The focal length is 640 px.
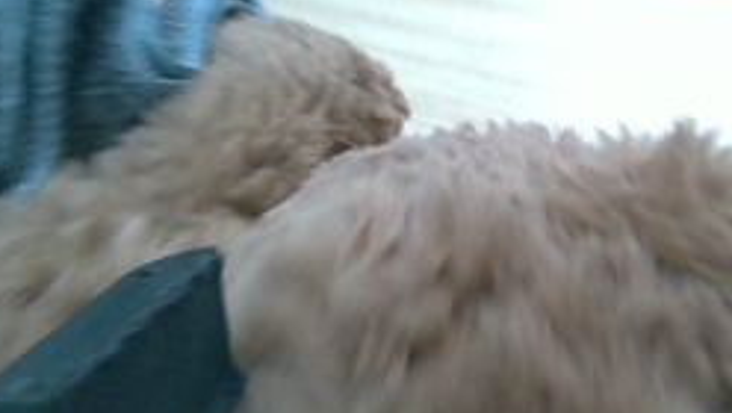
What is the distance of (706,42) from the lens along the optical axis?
375 millimetres

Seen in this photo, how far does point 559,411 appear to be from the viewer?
7.7 cm

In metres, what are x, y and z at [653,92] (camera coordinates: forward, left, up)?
(0.340, -0.160, 0.064)

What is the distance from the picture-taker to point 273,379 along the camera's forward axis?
0.088 m

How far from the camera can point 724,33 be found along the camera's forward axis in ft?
1.246

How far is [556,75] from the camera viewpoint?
1.239ft

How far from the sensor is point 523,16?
1.500 feet

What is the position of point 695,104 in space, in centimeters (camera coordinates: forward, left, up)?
(32.4, -17.6, 5.5)

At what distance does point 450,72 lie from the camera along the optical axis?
1.332 ft

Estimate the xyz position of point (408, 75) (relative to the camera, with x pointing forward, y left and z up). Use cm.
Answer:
(41.4, -2.9, 8.3)

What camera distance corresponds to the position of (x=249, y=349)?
0.091m

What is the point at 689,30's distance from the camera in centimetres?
39.1
